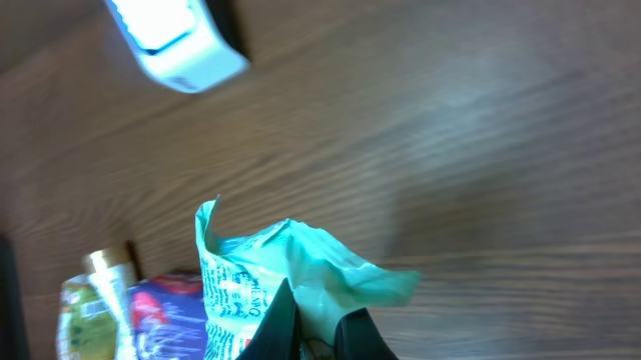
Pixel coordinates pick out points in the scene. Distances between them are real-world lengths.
the spot at pixel <341, 240> distance from the spot at pixel <185, 258>:
20.5 centimetres
the spot at pixel <141, 250> observed depth:
42.6 centimetres
Euclidean distance the spot at pixel <65, 174> to the spot at pixel <141, 250>:
19.1 centimetres
the spot at pixel <608, 207>–the spot at pixel <34, 291> distance:
76.6 centimetres
nearer to lens (the spot at pixel <341, 240> / the spot at pixel <185, 258>):
the spot at pixel <341, 240>
the spot at pixel <117, 294> camera depth:
39.1 centimetres
camera-to-spot at pixel <65, 174> distance:
48.7 centimetres
viewer distance to the spot at pixel <34, 291>:
53.9 centimetres
